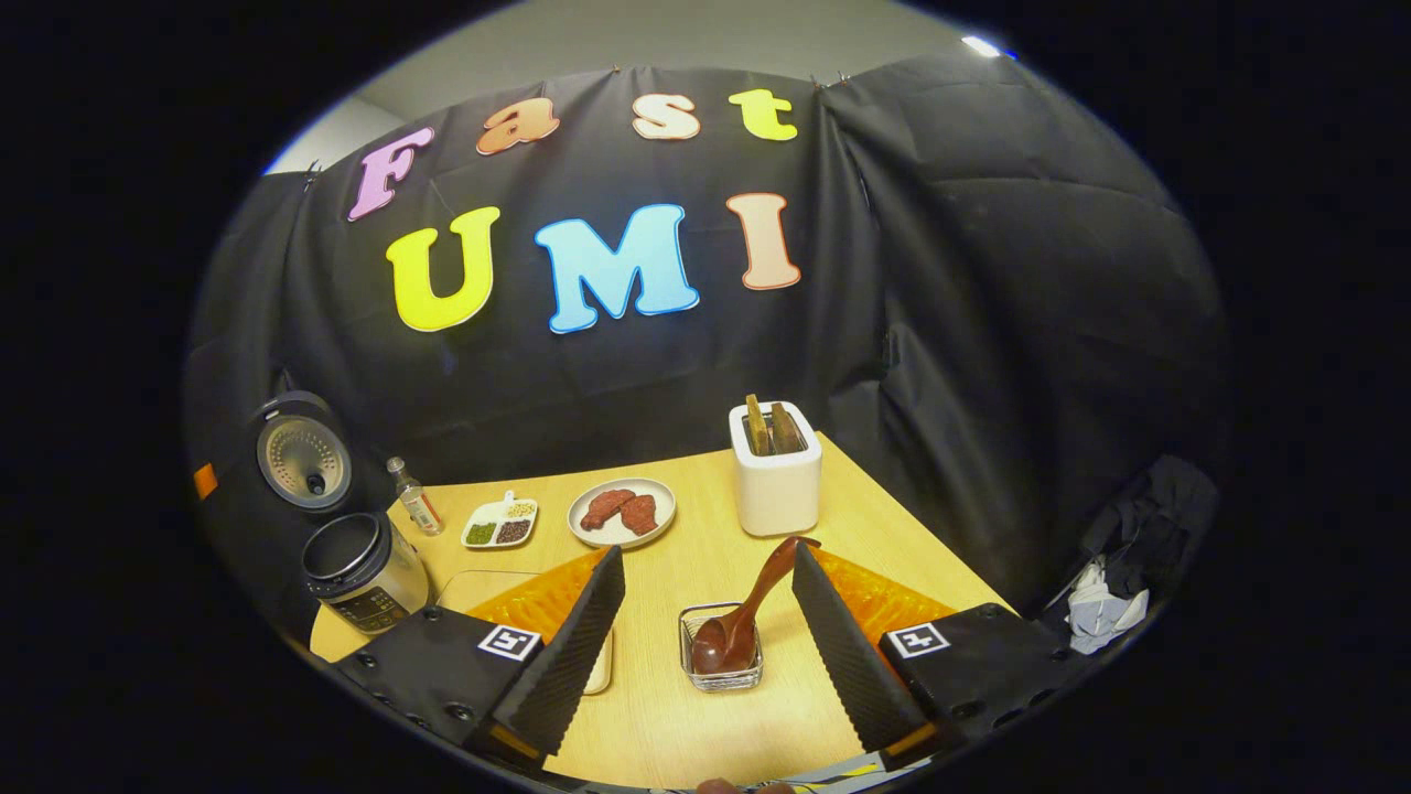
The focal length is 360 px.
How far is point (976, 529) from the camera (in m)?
0.66
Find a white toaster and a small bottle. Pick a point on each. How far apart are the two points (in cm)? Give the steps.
White toaster: at (776, 476), depth ≈ 47.5 cm
Small bottle: at (417, 499), depth ≈ 50.7 cm
Difference in the image plane ≈ 68.1 cm
Depth difference = 50.7 − 47.5 = 3.2 cm
Total distance = √(difference in the image plane² + depth difference²) = √(68.1² + 3.2²) = 68.2 cm
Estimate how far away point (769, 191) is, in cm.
81.5
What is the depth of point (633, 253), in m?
0.77
